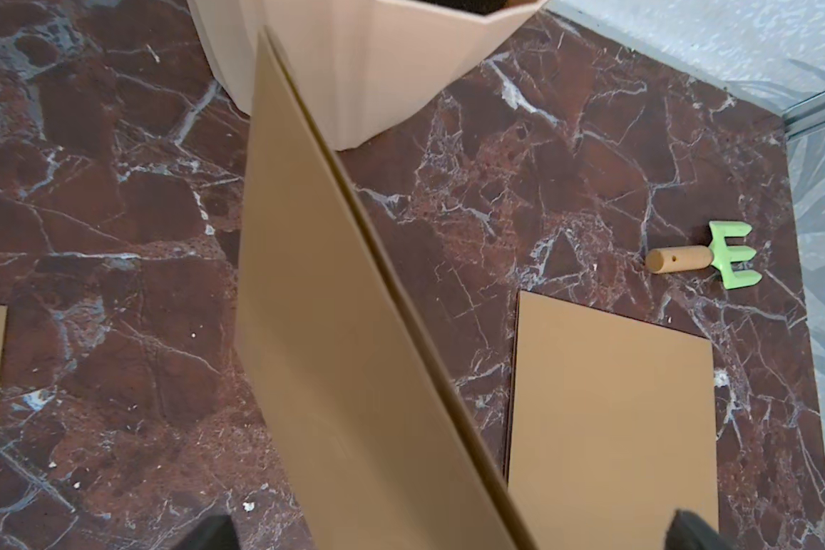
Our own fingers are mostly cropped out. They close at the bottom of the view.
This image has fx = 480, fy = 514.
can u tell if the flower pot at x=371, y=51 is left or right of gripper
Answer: left
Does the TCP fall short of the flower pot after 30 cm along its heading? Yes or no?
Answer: no
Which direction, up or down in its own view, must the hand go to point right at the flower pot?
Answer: up
